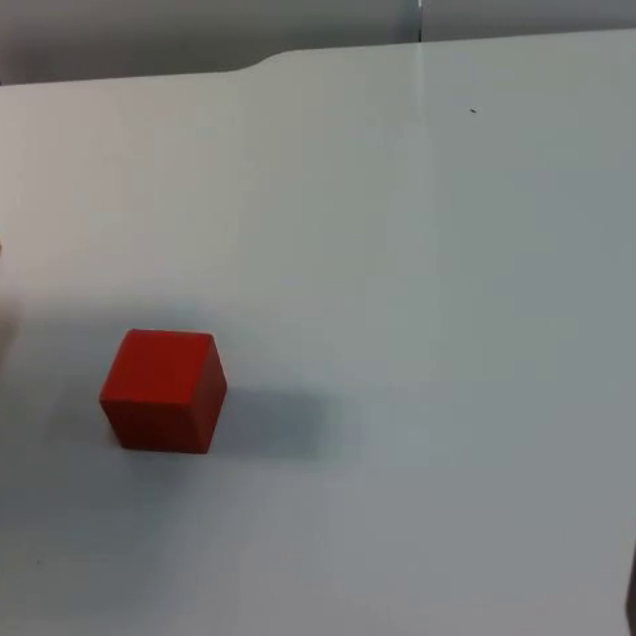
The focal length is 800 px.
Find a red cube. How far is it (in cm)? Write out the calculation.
Position in the image: (164, 390)
Edges: (103, 387), (225, 394)
Size in the image = √((225 − 103)² + (394 − 387)²) = 122 px
Physical size ≈ 7.0 cm
Depth = focal length × physical size ÷ size in the image = 800 × 7.0 ÷ 122 = 45.9 cm
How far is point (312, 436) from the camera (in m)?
0.464
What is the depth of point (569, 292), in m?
0.534
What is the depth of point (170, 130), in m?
0.665
